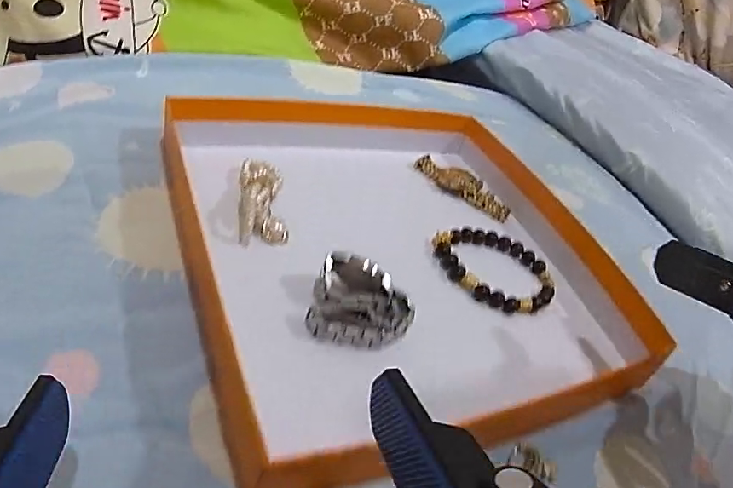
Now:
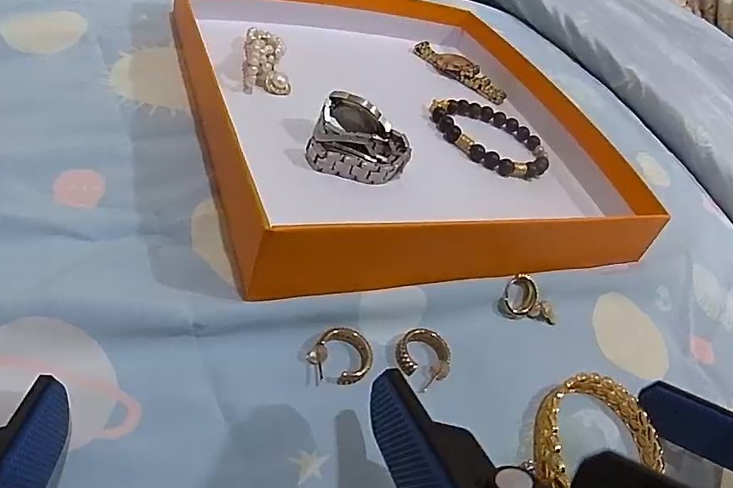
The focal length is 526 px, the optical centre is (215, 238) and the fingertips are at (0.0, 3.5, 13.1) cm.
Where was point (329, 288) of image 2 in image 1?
[328, 485]
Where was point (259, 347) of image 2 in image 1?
out of view
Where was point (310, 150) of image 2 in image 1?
[310, 320]
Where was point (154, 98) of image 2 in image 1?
[146, 258]
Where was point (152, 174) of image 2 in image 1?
[148, 354]
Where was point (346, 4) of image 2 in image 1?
[344, 122]
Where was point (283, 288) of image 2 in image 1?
out of view
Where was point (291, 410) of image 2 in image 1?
out of view
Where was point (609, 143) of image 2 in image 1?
[614, 264]
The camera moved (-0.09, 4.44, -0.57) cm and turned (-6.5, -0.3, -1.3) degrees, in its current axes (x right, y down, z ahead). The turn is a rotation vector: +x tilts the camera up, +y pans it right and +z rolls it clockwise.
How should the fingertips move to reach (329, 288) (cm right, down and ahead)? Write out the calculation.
In image 1: (328, 485)
Lens distortion: too large to triangulate
Estimated depth: about 15.9 cm
Right of the camera = (x - centre x) * depth / focal length = (329 - 215) * 15.9 / 526 = 3.4 cm
Down from the camera = (y - centre y) * depth / focal length = (288 - 238) * 15.9 / 526 = 1.5 cm
From the fingertips = (right, down, depth) - fingertips = (3.4, 1.5, 15.9) - (0.0, 3.5, 13.1) = (3.4, -2.0, 2.8) cm
Between the fingers? no
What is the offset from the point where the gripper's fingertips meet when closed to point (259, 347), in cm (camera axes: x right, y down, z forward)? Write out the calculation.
In image 1: out of view, so can't triangulate
Estimated depth: about 14.9 cm
Right of the camera = (x - centre x) * depth / focal length = (259 - 215) * 14.9 / 526 = 1.2 cm
Down from the camera = (y - centre y) * depth / focal length = (347 - 238) * 14.9 / 526 = 3.1 cm
From the fingertips = (right, down, depth) - fingertips = (1.2, 3.1, 14.9) - (0.0, 3.5, 13.1) = (1.2, -0.4, 1.8) cm
Between the fingers? no
